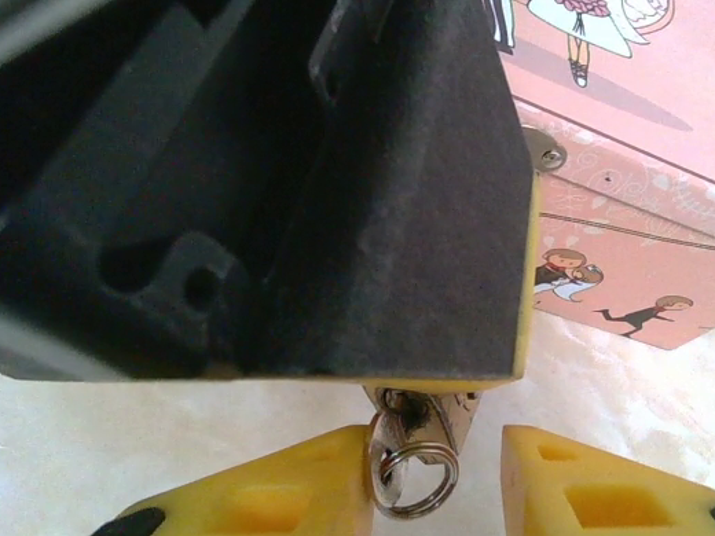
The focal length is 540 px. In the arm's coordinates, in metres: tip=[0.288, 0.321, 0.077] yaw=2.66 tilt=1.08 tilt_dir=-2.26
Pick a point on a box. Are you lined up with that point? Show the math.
Box: at (706, 194)
Spot straight below the gripper: (438, 449)
Gap right in the picture ≈ 0.071 m
Gap up in the picture ≈ 0.067 m
Picture right, in the arm's axes = (cos(yaw), sin(yaw)) = (cos(2.66), sin(2.66)) = (-0.886, 0.463)
Picture up, in the arm's axes = (-sin(yaw), cos(yaw)) = (-0.463, -0.886)
Move = gap right * picture right + gap up * picture up = 0.071 * (-0.886, 0.463) + 0.067 * (-0.463, -0.886) = (-0.094, -0.026) m
Target = tip + move = (0.288, 0.321) + (-0.094, -0.026) = (0.194, 0.295) m
Distance to move = sqrt((-0.094)^2 + (-0.026)^2) = 0.098 m
Lined up (within 0.02 m)? 0.098 >= 0.02, so no
